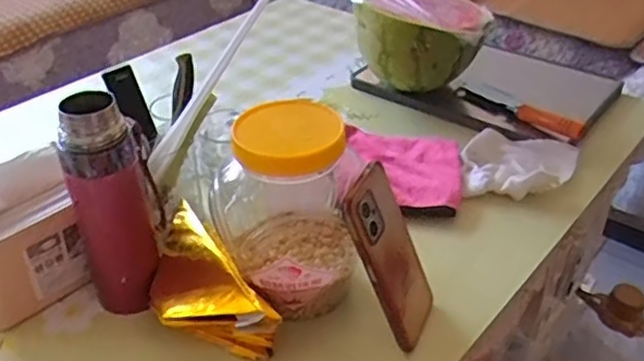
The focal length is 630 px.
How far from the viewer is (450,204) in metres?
0.71

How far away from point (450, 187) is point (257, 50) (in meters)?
0.52

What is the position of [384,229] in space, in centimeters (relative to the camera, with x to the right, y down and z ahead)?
(5.3, 4.2, 53.5)

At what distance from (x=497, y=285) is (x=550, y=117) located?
24.2 cm

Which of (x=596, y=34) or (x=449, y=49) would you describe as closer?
(x=449, y=49)

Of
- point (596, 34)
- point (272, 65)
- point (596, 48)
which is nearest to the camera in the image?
point (272, 65)

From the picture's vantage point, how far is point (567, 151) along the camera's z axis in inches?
30.97

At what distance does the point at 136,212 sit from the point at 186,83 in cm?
17.7

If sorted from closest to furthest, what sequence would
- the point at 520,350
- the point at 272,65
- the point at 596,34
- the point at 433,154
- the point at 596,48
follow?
1. the point at 433,154
2. the point at 520,350
3. the point at 272,65
4. the point at 596,48
5. the point at 596,34

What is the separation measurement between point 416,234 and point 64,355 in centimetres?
37.7

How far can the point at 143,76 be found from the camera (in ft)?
3.34

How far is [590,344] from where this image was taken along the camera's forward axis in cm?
98.5

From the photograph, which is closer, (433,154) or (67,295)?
(67,295)

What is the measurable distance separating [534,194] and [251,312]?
378 millimetres

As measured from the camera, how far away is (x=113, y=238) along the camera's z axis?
57.7 centimetres

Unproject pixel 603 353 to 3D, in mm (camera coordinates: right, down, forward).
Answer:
(432, 266, 973)

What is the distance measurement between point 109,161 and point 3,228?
12.3 cm

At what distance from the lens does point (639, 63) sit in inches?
46.72

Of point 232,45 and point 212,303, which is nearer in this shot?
point 212,303

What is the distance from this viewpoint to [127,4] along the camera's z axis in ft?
5.08

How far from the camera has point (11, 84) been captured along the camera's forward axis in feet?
4.51

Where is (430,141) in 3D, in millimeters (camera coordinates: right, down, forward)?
(137, -49, 805)

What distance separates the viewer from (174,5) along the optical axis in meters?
1.62
